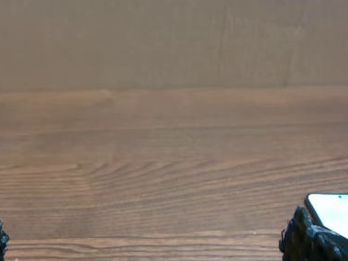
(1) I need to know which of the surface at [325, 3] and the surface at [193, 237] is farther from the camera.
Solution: surface at [325, 3]
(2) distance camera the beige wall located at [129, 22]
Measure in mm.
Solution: 557
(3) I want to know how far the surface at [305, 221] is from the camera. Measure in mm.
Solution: 93
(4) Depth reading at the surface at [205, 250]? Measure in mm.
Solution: 289
